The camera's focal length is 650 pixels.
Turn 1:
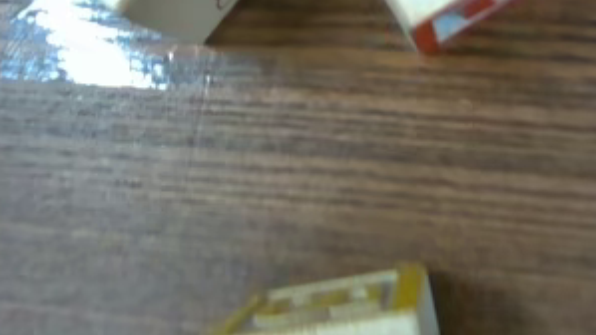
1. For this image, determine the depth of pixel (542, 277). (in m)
0.102m
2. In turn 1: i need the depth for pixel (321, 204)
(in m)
0.110m
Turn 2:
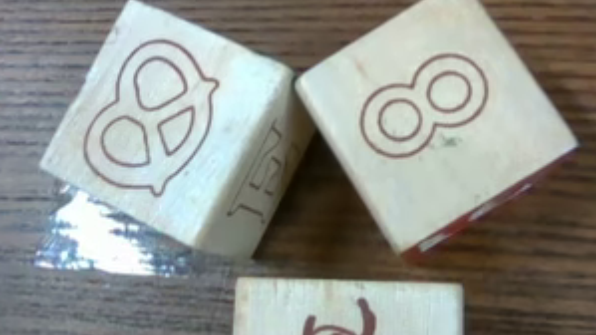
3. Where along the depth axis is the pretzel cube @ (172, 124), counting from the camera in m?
0.098m
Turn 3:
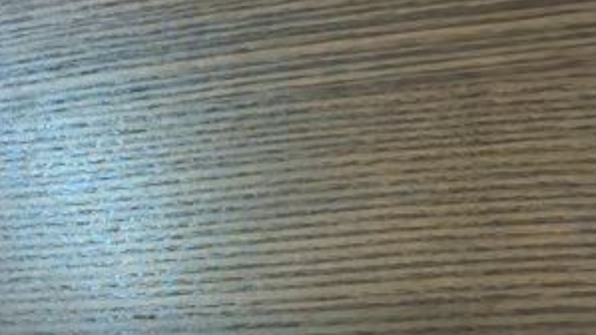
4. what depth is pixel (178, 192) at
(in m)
0.132m
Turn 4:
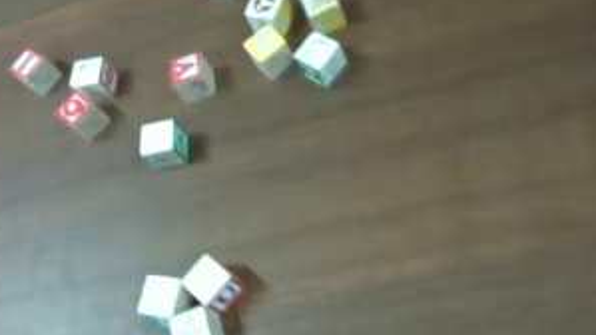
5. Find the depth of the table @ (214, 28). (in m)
0.645m
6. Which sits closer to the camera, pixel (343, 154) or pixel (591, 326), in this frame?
Pixel (591, 326)
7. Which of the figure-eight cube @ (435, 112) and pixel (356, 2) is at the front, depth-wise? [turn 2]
The figure-eight cube @ (435, 112)
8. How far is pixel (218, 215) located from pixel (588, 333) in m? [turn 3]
0.073m
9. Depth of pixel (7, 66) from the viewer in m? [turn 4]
0.716m
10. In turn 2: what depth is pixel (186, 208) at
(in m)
0.096m
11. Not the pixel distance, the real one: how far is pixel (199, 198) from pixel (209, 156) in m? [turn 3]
0.009m
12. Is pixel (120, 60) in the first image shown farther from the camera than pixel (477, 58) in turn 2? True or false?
True
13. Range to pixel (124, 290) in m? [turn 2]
0.128m
